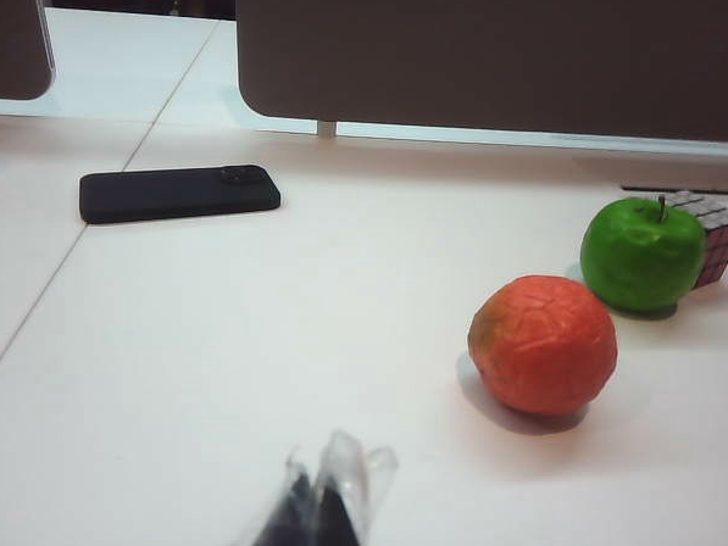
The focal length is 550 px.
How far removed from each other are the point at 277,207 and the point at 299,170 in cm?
9.5

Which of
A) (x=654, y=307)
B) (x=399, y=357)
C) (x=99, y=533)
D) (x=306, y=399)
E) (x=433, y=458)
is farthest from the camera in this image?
(x=654, y=307)

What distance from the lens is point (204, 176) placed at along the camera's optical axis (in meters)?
0.52

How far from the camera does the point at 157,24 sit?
114.7 cm

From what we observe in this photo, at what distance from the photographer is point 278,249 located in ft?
1.44

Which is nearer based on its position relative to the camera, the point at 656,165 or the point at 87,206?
the point at 87,206

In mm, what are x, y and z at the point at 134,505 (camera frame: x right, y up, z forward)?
(-100, -101, 242)

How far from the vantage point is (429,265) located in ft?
1.44

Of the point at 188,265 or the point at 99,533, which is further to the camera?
the point at 188,265

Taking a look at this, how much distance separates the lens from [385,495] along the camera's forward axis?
25.6 centimetres

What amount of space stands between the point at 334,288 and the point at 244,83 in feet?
1.10

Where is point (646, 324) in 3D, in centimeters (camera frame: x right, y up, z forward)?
(20.0, -3.7, 39.1)

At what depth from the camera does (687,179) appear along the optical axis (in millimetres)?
651

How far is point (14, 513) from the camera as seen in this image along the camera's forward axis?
0.23 meters

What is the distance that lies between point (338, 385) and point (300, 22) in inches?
17.06

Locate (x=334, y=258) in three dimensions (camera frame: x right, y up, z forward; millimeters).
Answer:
(-23, 11, 433)

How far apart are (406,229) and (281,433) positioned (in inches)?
9.85

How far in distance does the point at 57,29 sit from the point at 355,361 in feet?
3.39

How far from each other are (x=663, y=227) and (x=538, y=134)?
0.41m

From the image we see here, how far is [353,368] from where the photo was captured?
32.8 centimetres

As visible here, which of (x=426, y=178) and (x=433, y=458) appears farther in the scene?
(x=426, y=178)

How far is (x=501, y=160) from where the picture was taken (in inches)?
25.87

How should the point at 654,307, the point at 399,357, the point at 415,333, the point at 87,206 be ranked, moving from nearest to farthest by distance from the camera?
the point at 399,357 → the point at 415,333 → the point at 654,307 → the point at 87,206
